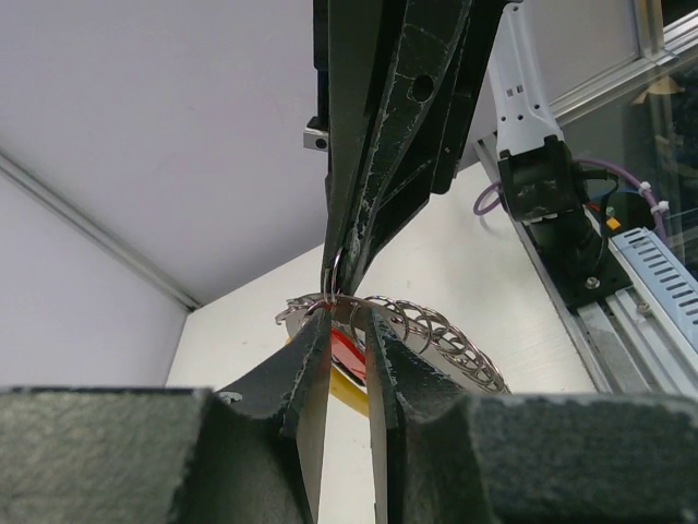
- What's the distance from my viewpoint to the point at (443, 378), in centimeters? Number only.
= 8.7
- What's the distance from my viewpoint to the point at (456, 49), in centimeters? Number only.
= 16.1
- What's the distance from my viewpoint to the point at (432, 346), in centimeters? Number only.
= 16.0
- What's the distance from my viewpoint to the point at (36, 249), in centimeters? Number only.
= 75.8
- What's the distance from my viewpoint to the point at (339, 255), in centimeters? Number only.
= 16.0
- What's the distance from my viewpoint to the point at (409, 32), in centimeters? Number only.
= 14.6
